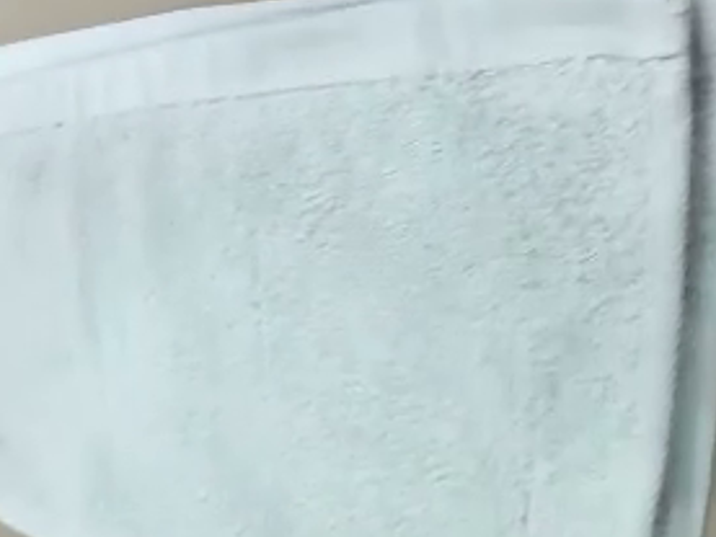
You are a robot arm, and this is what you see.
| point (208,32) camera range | 10.0 in |
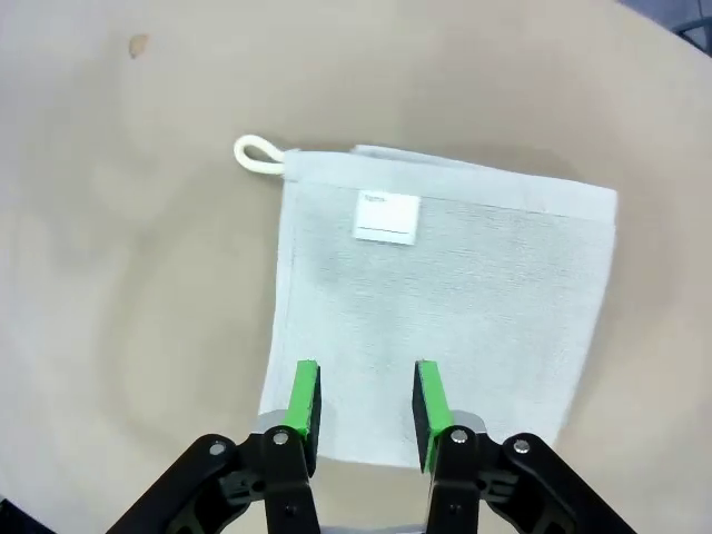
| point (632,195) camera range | 8.3 in |
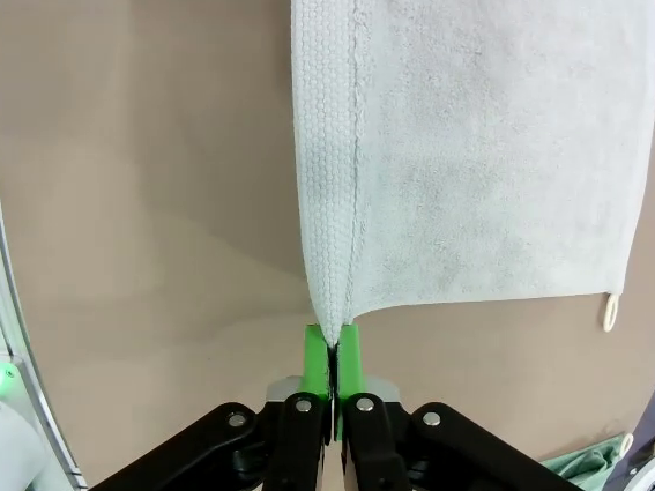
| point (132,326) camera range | 9.0 in |
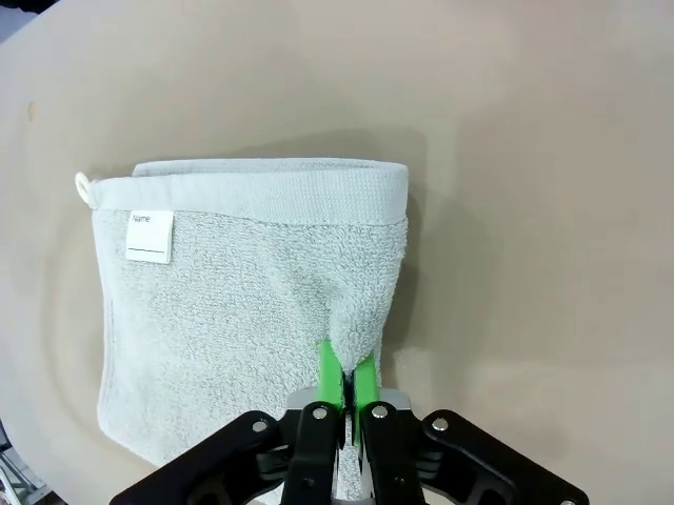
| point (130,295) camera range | 7.2 in |
